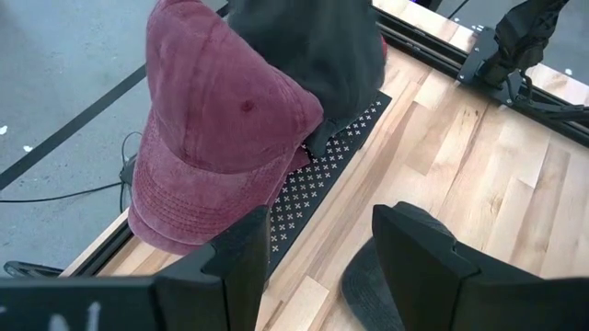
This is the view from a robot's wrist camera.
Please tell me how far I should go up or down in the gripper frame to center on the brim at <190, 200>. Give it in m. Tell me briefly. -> Shift 0.061 m down.
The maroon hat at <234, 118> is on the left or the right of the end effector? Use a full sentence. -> To line up with the maroon hat at <234, 118>, the gripper must shift left.
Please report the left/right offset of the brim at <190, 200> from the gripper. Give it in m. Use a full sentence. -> With respect to the gripper tips, the lateral displacement of the brim at <190, 200> is 0.104 m left.
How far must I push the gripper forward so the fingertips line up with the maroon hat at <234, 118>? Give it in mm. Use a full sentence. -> To be level with the maroon hat at <234, 118>, the gripper must still advance 109 mm.
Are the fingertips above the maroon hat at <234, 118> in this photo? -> No.
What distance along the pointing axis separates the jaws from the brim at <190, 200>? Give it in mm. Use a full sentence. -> The remaining forward travel before the fingers are even with the brim at <190, 200> is 139 mm.
